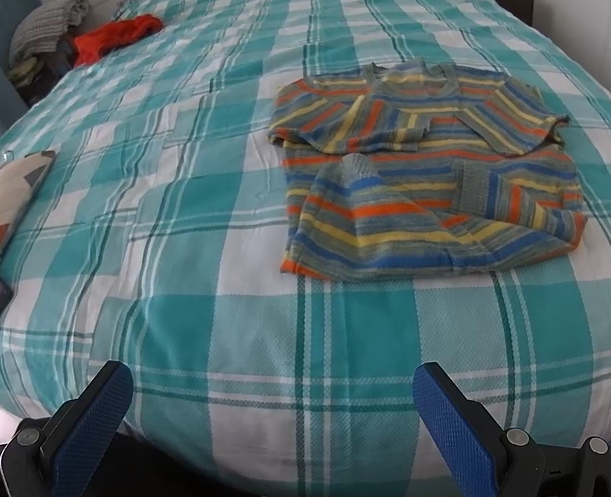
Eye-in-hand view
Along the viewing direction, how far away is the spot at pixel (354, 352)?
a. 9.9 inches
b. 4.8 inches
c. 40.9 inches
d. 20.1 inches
a.
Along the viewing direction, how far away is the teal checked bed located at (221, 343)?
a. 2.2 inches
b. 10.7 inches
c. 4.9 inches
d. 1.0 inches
b.
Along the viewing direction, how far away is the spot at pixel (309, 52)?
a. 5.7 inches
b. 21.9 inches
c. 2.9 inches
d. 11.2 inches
b.
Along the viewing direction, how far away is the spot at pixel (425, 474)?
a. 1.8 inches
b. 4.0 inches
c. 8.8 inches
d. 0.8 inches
c.
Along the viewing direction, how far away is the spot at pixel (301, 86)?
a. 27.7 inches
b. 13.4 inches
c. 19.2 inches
c.
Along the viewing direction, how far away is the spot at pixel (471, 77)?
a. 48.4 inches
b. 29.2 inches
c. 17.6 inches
c.
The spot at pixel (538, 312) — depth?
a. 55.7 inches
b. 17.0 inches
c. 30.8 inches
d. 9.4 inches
d.
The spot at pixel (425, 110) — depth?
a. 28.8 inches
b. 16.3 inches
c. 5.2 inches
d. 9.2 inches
b.
